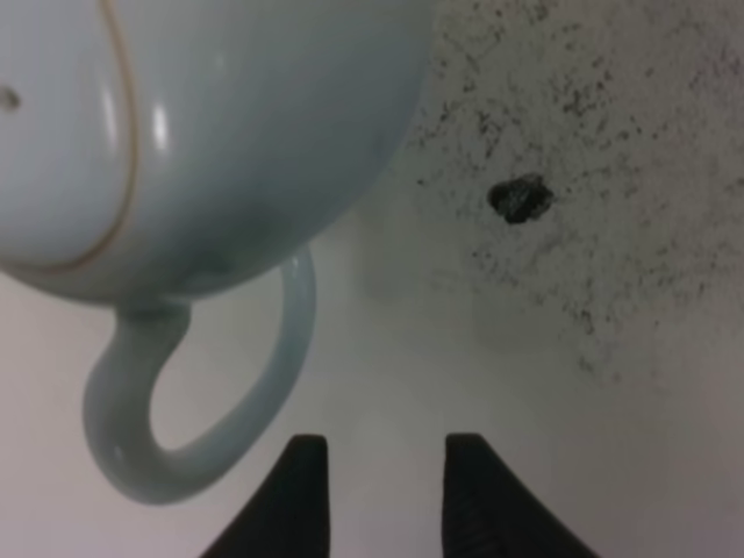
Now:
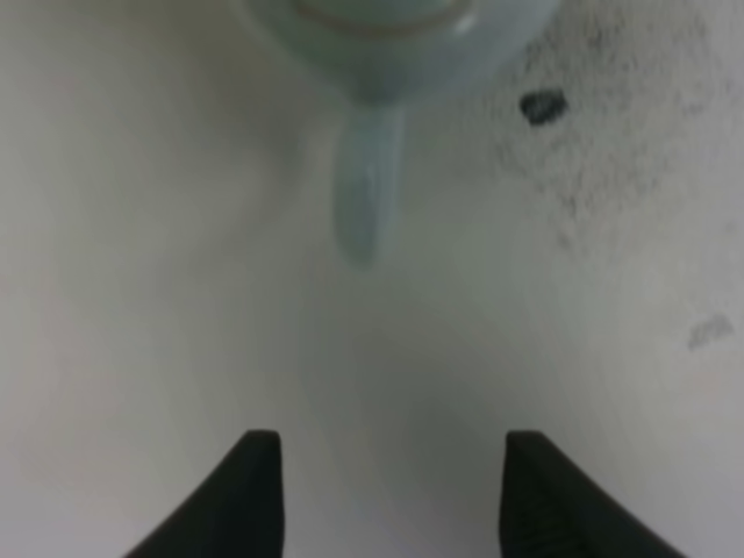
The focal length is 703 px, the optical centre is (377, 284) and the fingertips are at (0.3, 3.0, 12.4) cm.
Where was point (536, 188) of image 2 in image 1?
[534, 300]
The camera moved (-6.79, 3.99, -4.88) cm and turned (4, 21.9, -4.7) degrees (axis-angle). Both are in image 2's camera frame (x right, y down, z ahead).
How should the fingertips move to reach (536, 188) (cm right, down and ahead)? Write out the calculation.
In image 1: (534, 300)
Lens distortion: small
With the camera's turn undone = (534, 300) rotated by (-4, -21.9, 4.7) degrees = (258, 351)
Parallax in x = 258 - 536 = -278 px
Pixels from centre = 258 - 377 = -119 px
Depth = (focal length * move right - pixels from centre * move ahead) / parallax = (703 * (-6.79) - (-119) * (-4.88)) / (-278) = (-4773.37 - 580.72) / (-278) = -5354.09 / (-278) = 19.3 cm
Right of the camera = (x - centre x) * depth / focal length = (536 - 377) * 19.3 / 703 = 4.4 cm
Down from the camera = (y - centre y) * depth / focal length = (188 - 284) * 19.3 / 703 = -2.6 cm
From the fingertips = (right, down, depth) - fingertips = (4.4, -2.6, 19.3) - (0.3, 3.0, 12.4) = (4.1, -5.6, 6.9) cm
Between the fingers? no
